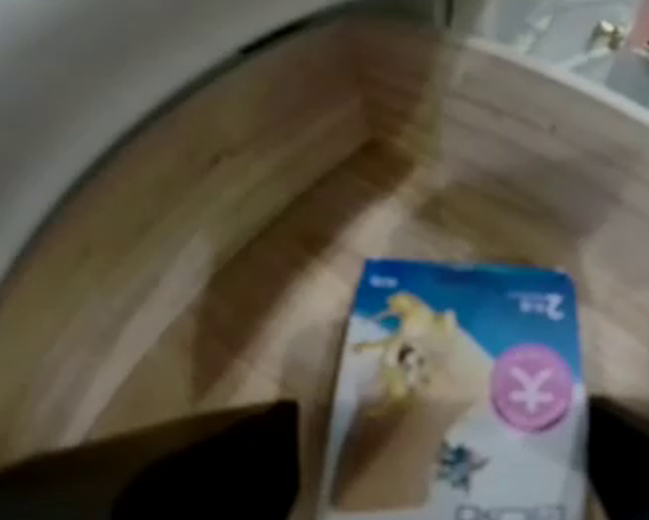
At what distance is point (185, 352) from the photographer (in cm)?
14.6

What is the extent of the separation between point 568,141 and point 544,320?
0.066 meters

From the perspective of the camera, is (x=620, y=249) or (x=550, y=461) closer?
(x=550, y=461)

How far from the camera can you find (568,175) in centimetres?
8.5

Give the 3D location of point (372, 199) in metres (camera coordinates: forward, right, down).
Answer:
(0.154, 0.024, -0.032)

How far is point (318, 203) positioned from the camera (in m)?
0.163

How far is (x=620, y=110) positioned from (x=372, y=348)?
0.113 meters

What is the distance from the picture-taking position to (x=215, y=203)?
0.139m

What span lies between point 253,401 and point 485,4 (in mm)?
204

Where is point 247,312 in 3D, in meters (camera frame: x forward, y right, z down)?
(0.145, -0.036, 0.024)

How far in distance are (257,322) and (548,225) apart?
0.461 ft

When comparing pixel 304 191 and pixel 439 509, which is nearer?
pixel 439 509

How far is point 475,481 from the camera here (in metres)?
0.066

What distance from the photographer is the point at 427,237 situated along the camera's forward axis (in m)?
0.134

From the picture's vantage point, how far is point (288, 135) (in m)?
0.143

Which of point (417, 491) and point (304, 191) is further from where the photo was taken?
point (304, 191)

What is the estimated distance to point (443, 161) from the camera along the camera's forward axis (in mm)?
139

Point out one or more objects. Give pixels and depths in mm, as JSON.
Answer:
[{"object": "open drawer", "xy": [606, 187], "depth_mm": 74}]
